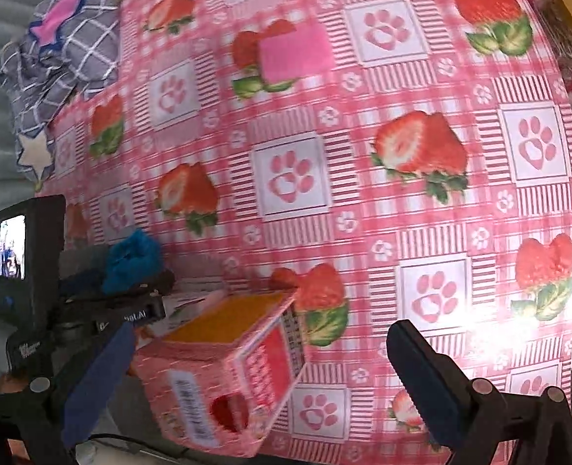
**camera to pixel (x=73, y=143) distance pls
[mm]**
It's roughly 374 mm from the lens.

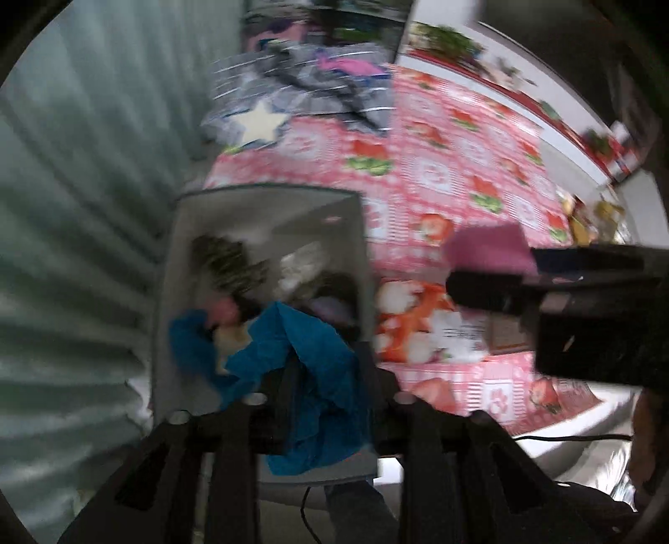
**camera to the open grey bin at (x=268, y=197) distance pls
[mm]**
It's roughly 265 mm from the lens.

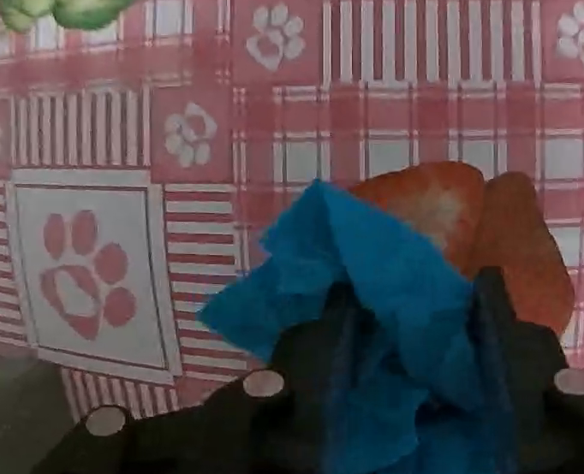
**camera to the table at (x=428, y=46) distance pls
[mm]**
It's roughly 138 mm from the lens.

